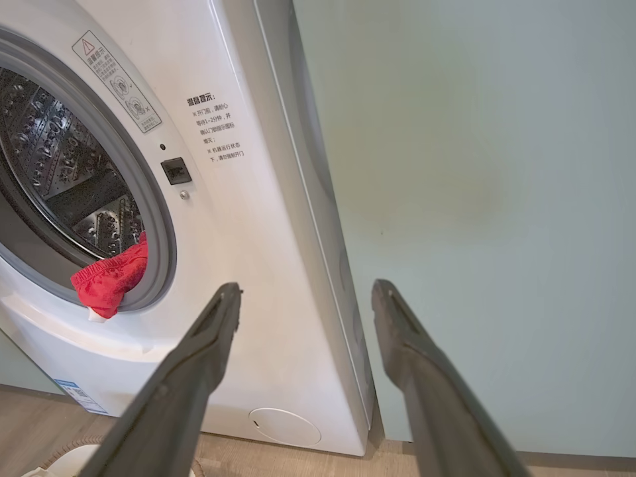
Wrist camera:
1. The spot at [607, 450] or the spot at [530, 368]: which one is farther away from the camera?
the spot at [607, 450]
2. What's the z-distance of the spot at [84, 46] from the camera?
~23.0cm
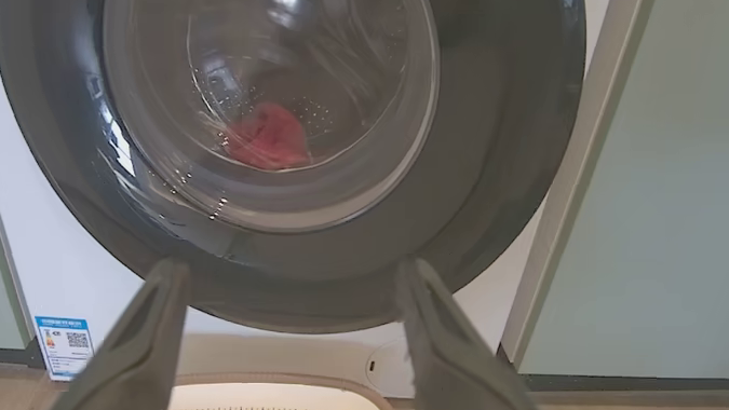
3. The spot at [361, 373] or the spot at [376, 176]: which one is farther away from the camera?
the spot at [361, 373]
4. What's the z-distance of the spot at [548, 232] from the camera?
~61.2cm
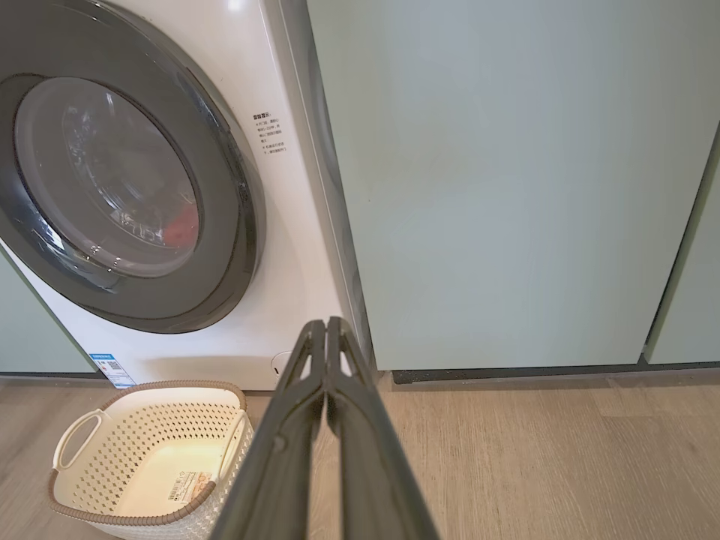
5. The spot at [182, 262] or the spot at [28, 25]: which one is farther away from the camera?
the spot at [182, 262]
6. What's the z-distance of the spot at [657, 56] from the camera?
~37.5cm
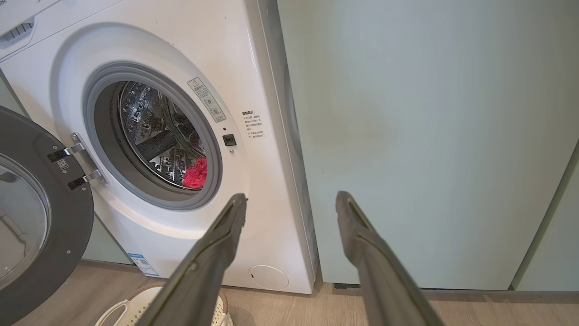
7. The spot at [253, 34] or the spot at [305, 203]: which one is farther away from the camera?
the spot at [305, 203]
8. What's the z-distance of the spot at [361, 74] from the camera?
~31.0cm
